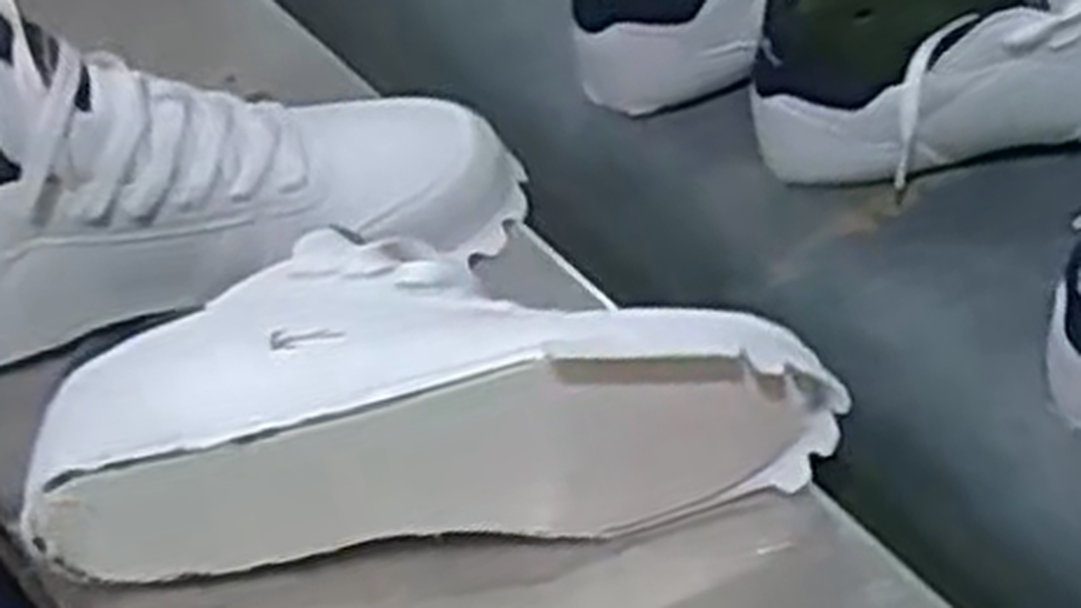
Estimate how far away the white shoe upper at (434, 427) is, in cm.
53.3
